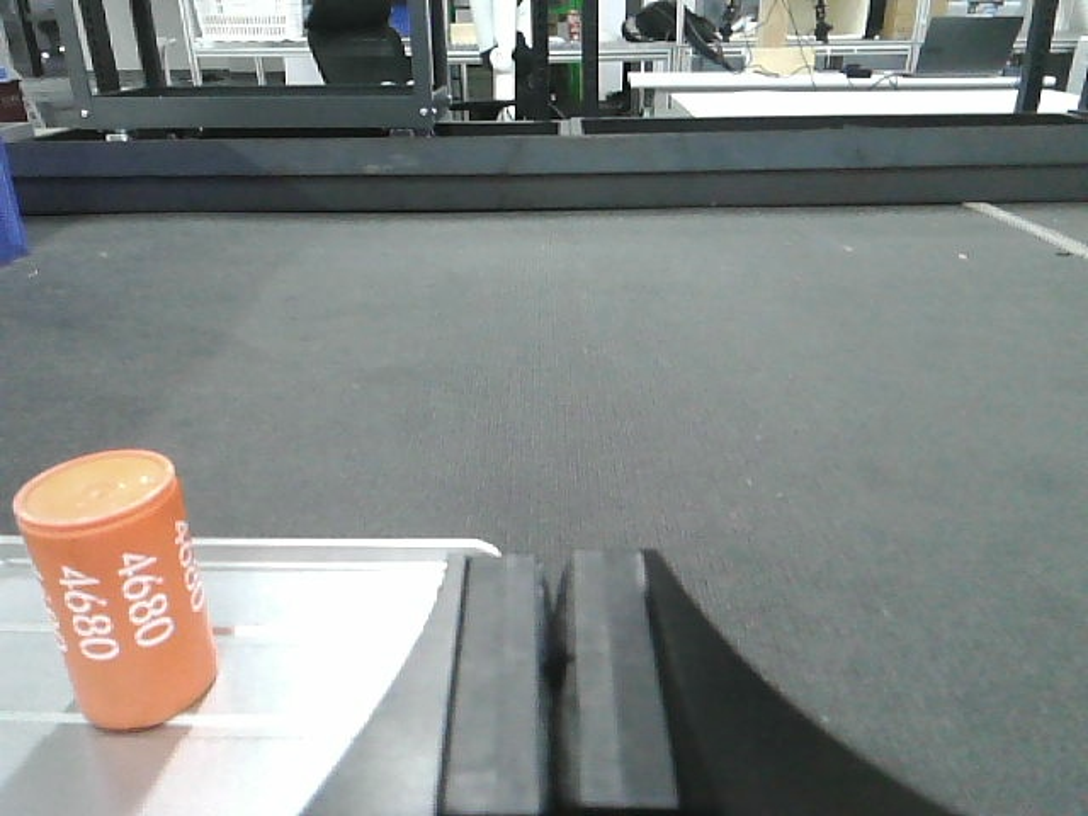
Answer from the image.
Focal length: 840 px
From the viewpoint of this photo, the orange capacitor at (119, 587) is 25.9 cm away.
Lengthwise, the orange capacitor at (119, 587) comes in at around 9.3 cm.
